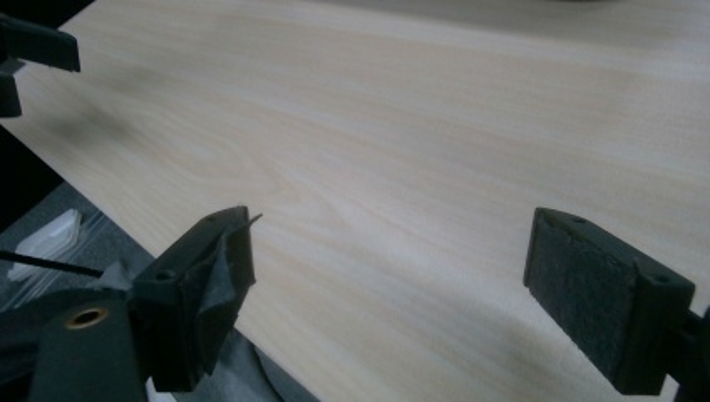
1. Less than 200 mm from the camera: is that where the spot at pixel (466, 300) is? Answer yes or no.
Yes.
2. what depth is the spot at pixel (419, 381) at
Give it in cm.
I'd estimate 12.9 cm.
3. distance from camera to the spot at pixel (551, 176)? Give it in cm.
I'd estimate 15.5 cm.
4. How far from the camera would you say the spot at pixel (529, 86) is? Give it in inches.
7.2 in.
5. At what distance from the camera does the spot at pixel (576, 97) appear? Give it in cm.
Maybe 17.2 cm.
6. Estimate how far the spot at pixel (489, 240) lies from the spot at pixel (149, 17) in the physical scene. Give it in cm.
Around 40.7 cm.
